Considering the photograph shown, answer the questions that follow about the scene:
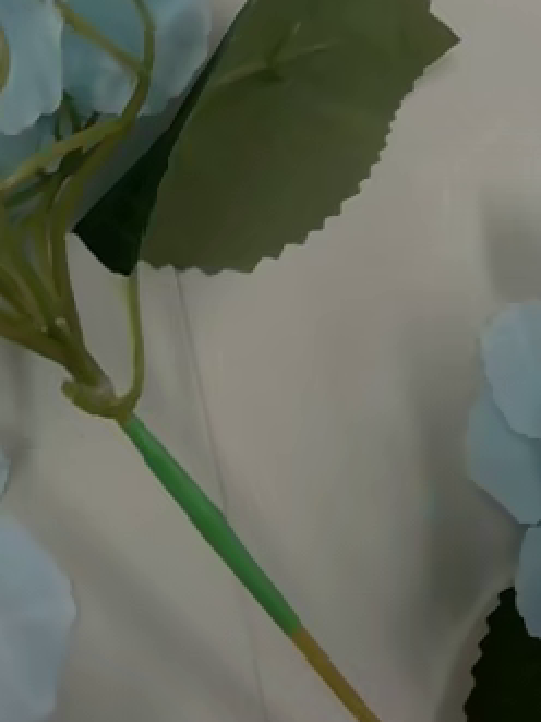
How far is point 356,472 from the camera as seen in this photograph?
192mm

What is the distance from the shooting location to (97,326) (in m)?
0.174

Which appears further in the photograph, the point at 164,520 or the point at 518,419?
the point at 518,419

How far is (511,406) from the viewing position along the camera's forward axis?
201 mm

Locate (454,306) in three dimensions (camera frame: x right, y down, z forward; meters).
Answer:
(0.044, -0.013, 0.207)

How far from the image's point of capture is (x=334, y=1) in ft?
0.572

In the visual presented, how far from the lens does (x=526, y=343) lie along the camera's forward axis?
209mm

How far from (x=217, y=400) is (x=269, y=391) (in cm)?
1.2

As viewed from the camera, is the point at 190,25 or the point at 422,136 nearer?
the point at 190,25

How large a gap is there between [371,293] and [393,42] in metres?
0.060

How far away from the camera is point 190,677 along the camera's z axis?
0.173 m

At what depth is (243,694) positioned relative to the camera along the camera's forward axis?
0.177 meters

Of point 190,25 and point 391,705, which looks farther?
point 391,705

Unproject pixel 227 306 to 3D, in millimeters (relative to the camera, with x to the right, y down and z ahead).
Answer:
(-9, -12, 185)

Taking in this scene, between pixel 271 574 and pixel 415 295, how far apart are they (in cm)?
7.1

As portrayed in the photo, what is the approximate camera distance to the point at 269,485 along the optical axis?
0.184 metres

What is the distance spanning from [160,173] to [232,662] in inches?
3.88

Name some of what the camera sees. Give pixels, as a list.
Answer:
- green stem (217, 546)
